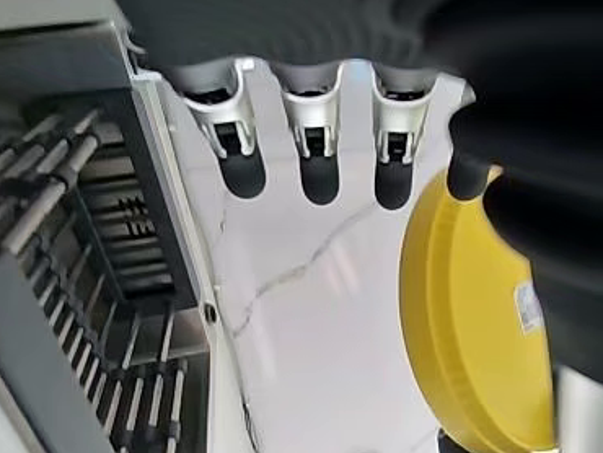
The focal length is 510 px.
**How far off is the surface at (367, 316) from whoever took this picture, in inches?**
From the viewpoint of this photo, the surface at (367, 316) is 29 inches away.

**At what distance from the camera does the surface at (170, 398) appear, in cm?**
Relative to the camera, the surface at (170, 398) sits at a depth of 46 centimeters.

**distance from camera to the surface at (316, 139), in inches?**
The surface at (316, 139) lies at roughly 6 inches from the camera.

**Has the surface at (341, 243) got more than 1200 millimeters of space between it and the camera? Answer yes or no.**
no

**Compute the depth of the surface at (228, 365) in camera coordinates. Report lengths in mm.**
The z-distance from the camera to the surface at (228, 365) is 714 millimeters.

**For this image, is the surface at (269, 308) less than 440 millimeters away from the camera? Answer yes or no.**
no

